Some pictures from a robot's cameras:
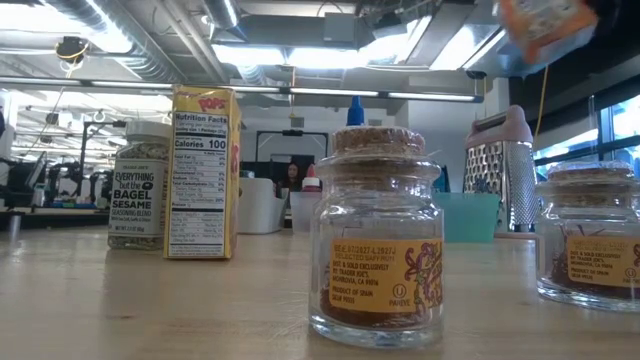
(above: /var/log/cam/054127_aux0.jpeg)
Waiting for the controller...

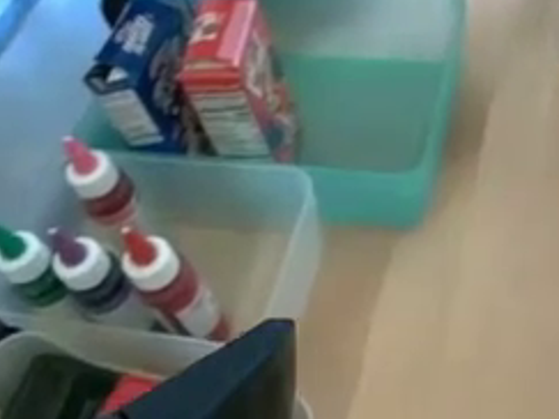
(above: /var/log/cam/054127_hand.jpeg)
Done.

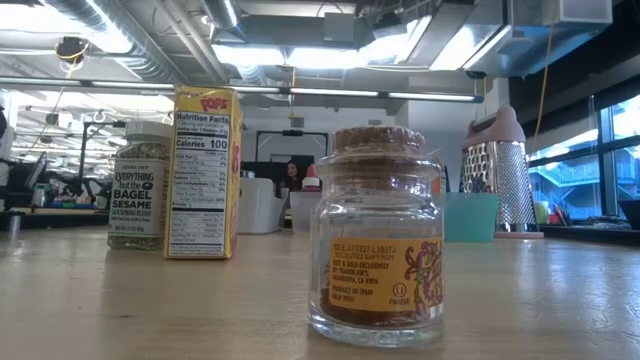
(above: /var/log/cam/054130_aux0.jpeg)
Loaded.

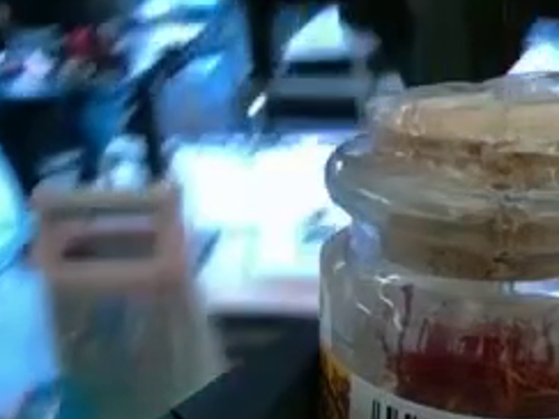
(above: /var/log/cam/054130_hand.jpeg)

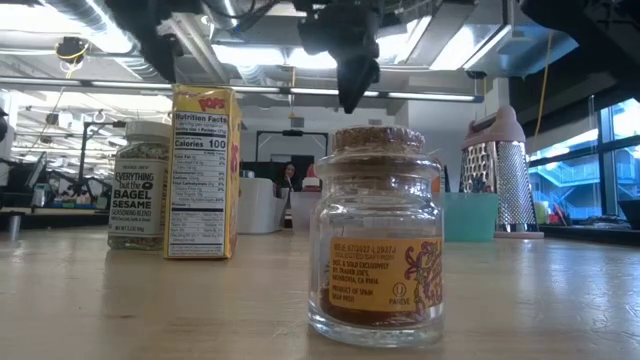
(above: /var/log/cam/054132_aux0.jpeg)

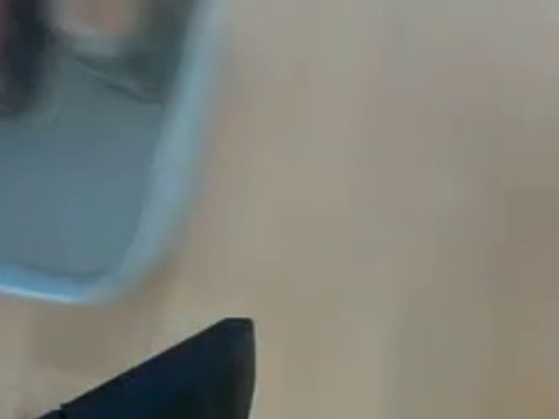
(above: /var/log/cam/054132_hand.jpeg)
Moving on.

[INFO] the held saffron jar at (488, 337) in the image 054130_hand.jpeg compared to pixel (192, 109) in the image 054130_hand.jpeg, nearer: The held saffron jar at (488, 337) in the image 054130_hand.jpeg.
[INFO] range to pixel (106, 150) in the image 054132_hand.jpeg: 32.8 cm.
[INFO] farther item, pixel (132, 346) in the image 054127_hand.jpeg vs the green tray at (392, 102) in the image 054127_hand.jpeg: The green tray at (392, 102) in the image 054127_hand.jpeg.
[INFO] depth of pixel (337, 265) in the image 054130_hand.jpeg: 8.5 cm.
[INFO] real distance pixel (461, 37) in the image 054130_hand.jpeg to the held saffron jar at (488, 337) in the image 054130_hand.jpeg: 9.5 cm.
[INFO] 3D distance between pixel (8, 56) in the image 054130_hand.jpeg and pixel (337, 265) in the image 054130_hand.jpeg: 242.3 cm.
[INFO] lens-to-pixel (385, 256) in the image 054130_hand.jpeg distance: 8.0 cm.
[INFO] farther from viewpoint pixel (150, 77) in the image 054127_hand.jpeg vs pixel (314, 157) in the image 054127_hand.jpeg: Pixel (314, 157) in the image 054127_hand.jpeg.
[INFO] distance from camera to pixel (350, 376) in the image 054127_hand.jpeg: 45.6 cm.
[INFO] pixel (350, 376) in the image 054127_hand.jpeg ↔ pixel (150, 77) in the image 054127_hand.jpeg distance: 22.6 cm.
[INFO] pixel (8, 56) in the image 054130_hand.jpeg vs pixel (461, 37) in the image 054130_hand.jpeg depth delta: 217.8 cm.
